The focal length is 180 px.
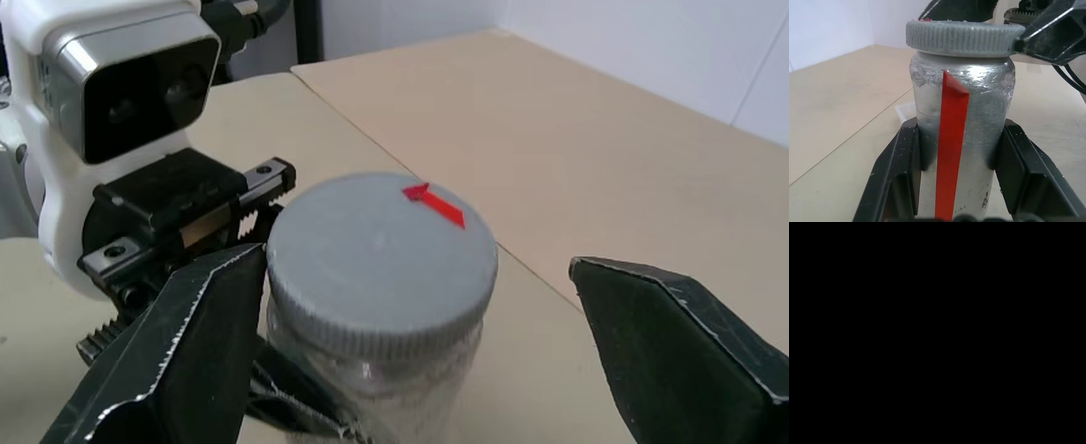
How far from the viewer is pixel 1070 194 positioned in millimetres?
59

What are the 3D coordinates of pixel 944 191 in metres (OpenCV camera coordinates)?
(0.003, 0.036, 0.082)

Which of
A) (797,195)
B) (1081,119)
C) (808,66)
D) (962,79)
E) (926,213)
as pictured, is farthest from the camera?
(808,66)

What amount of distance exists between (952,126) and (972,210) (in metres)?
0.05

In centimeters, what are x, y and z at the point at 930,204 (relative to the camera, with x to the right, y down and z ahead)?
(-0.3, 4.7, 9.2)

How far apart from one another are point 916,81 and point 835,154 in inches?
9.61

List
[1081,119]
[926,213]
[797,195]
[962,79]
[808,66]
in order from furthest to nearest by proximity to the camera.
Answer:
[808,66]
[1081,119]
[797,195]
[926,213]
[962,79]

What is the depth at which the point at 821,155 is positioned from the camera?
0.26 metres

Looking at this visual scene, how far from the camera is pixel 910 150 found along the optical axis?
6.6cm

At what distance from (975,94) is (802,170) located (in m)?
0.27

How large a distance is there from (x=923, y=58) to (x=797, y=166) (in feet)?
0.87

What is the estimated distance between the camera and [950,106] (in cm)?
6.4

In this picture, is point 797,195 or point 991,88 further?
point 797,195

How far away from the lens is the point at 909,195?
6.3cm

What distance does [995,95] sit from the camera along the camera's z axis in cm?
6.4

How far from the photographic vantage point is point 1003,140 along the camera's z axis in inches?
2.99

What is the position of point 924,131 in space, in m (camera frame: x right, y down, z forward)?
(-0.005, 0.008, 0.075)

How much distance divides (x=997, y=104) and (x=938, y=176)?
39mm

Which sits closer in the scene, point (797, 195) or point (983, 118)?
point (983, 118)

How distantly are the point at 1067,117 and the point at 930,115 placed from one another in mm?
359

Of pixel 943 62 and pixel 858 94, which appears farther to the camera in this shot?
pixel 858 94

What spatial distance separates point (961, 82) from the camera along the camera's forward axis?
6.1 centimetres

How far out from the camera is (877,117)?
13.07 inches
